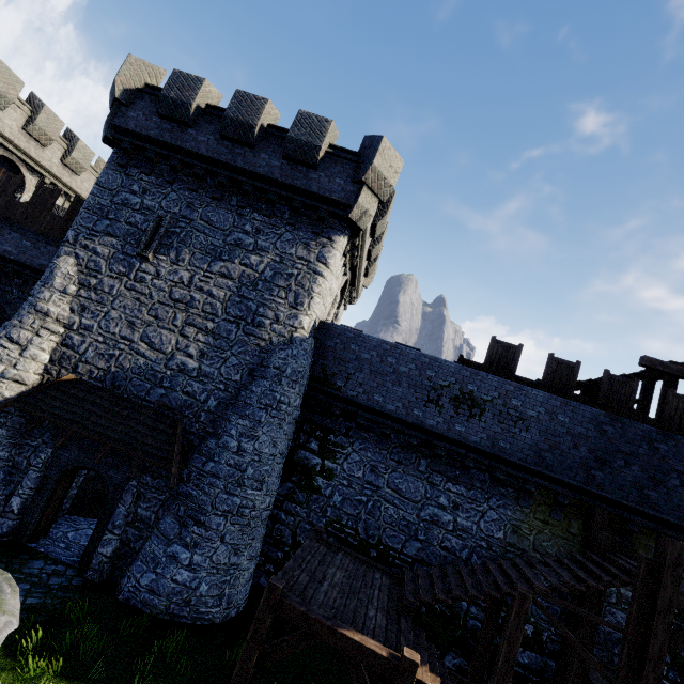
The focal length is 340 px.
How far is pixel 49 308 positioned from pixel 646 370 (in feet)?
71.2

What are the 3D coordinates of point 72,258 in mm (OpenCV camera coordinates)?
(-9894, -3076, 12539)

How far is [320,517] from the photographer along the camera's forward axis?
40.9 ft

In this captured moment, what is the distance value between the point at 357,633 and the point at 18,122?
27402 millimetres

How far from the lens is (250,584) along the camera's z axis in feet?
37.1

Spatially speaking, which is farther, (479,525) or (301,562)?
(479,525)

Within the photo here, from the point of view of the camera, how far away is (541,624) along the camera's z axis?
10633 millimetres

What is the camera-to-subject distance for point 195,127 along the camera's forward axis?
509 inches

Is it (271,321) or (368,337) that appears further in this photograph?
(368,337)

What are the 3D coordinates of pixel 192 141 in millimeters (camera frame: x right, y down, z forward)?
(-5592, -7516, 12828)

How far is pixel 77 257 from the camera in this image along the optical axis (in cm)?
1258

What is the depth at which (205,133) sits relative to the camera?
1288 cm

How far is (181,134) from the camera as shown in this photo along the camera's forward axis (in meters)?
12.9

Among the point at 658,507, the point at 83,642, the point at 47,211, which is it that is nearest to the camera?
the point at 83,642

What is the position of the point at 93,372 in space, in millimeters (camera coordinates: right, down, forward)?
(-8600, 1054, 11836)

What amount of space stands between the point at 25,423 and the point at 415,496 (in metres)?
13.6

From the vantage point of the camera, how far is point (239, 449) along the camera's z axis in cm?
1077

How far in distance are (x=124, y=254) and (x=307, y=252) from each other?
265 inches

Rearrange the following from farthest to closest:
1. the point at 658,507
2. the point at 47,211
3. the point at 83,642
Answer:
1. the point at 47,211
2. the point at 658,507
3. the point at 83,642

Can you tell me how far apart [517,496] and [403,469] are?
3850 mm

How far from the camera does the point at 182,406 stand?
1161cm

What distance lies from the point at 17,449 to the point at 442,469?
14448 mm

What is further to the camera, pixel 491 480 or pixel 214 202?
pixel 214 202
